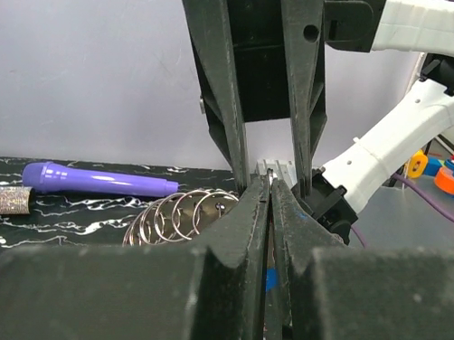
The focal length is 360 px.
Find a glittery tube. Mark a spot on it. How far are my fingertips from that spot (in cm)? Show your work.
Where the fingertips would meet: pixel (270, 185), depth ≈ 14.9 cm
Glittery tube: pixel (8, 200), depth ≈ 49.3 cm
Ahead = object depth − fingertip depth = 49.3 − 14.9 = 34.4 cm
Right of the fingertips ≈ -37.3 cm
Down from the fingertips ≈ 6.4 cm
Distance = √(ahead² + right² + down²) = √(34.4² + (-37.3)² + 6.4²) = 51.1 cm
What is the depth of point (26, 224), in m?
0.496
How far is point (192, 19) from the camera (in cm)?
18.0
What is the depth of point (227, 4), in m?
0.195
